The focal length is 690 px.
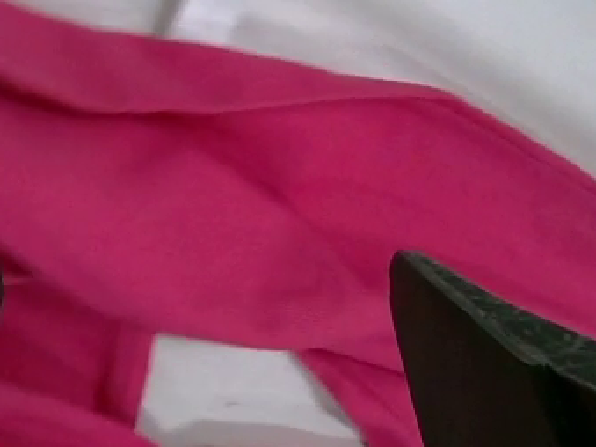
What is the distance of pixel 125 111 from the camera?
299 mm

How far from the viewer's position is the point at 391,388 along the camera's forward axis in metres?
0.392

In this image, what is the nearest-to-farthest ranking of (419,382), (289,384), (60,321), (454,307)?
(454,307), (419,382), (60,321), (289,384)

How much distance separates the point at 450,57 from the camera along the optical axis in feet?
1.333

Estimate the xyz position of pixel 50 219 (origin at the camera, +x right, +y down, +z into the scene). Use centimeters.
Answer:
(-9.9, -0.2, 26.6)

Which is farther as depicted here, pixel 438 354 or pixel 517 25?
pixel 517 25

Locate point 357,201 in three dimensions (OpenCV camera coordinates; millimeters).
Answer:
(32, -12, 380)

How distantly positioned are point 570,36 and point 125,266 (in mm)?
320

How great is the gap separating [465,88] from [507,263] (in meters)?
0.106

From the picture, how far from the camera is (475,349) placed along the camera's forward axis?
0.103 metres

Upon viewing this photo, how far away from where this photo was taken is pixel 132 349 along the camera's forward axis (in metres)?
0.327

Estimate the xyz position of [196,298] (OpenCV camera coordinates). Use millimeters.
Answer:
(-46, 33, 305)

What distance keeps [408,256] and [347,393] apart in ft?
0.838

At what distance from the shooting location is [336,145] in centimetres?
36.8

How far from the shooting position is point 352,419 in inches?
15.35

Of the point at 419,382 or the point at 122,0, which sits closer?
the point at 419,382

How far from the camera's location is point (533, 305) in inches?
16.96

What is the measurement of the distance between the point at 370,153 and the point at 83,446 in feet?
0.685

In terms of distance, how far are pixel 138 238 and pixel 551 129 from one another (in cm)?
27.8

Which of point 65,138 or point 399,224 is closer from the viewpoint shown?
point 65,138

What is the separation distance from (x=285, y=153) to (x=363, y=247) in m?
0.069

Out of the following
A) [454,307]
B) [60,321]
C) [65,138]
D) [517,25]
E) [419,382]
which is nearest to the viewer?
[454,307]

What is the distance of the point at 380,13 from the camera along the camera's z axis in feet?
1.258
